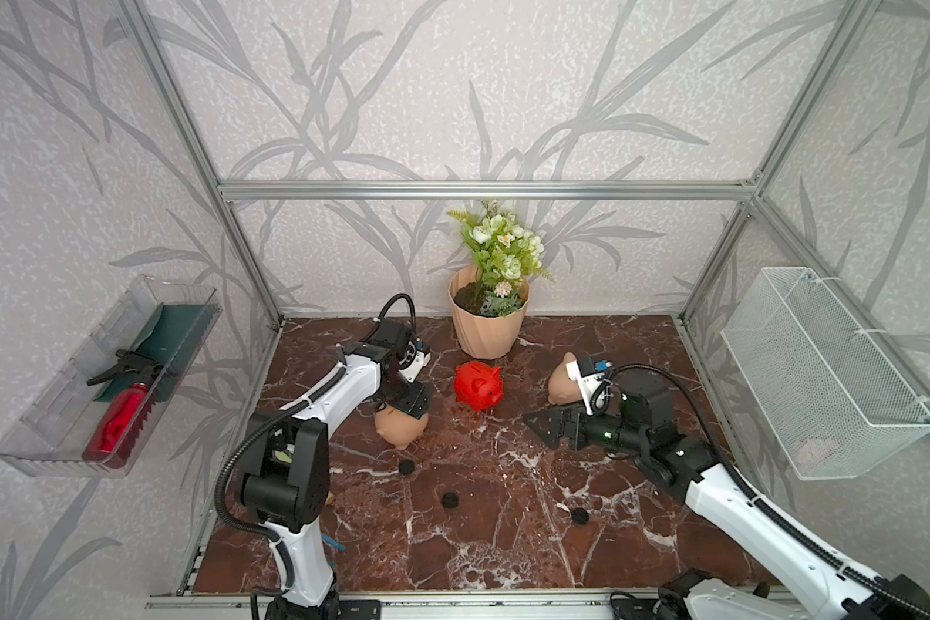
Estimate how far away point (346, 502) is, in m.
0.89
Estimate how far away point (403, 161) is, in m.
0.93
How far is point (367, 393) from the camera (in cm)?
66.1
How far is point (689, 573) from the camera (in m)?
0.69
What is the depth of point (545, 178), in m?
0.97
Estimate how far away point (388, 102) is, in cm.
84.4
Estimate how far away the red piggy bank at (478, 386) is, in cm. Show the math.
Physical size ~ 11.1 cm
Endpoints: (453, 386), (502, 386)
Size in the image = 502 - 453 = 49 px
Focal length ~ 430 px
Depth = focal length * physical size / size in the image = 430 * 11.1 / 49 = 97.4 cm
